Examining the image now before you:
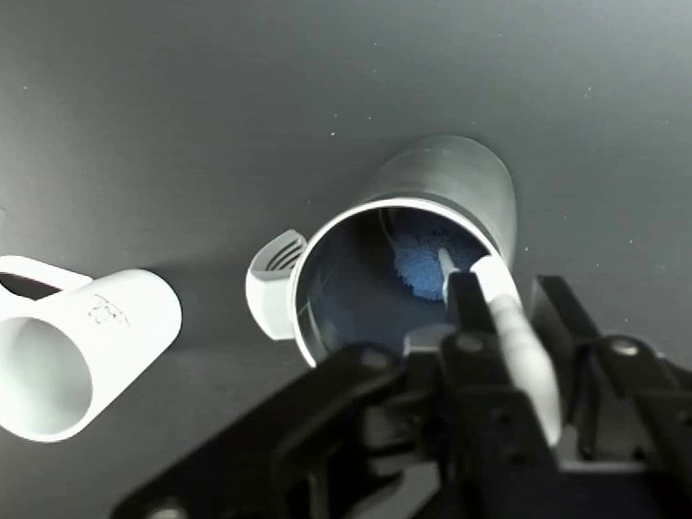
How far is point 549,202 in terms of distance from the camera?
0.444 meters

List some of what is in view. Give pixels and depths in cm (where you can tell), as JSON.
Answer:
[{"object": "rod", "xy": [530, 362], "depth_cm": 13.4}, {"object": "cup", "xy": [453, 164]}]

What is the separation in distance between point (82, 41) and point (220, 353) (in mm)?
252

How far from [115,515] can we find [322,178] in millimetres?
399

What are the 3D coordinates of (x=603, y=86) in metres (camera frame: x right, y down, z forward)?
(0.166, -0.111, 0.417)

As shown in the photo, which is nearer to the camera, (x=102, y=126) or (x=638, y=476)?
(x=638, y=476)

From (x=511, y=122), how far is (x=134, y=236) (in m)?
0.294

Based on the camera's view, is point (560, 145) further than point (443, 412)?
Yes

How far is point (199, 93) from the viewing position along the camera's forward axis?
1.570 ft

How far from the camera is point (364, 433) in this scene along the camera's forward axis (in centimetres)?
11.8

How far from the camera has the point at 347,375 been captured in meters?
0.116

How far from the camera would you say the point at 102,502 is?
59.4 cm

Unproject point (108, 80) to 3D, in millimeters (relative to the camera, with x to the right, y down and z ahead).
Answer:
(-171, -130, 491)

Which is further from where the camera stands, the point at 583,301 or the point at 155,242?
the point at 155,242

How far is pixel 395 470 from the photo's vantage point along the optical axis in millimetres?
124

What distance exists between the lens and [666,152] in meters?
0.419

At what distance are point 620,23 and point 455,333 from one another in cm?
35.3

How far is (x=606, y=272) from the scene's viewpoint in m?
0.448
